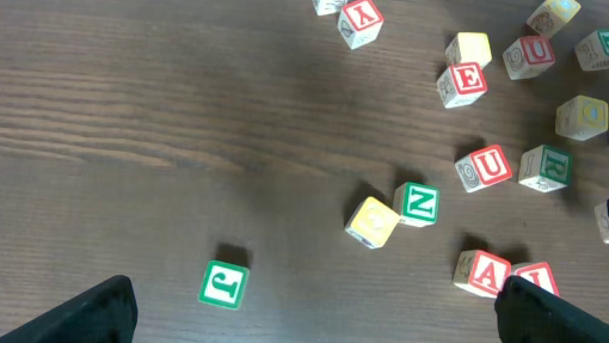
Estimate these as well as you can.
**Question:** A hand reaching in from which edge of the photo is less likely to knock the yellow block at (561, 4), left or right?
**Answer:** Left

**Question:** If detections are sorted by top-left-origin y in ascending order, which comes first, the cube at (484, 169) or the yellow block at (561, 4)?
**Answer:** The yellow block

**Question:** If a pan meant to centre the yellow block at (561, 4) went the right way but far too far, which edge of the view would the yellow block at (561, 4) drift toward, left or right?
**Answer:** Left

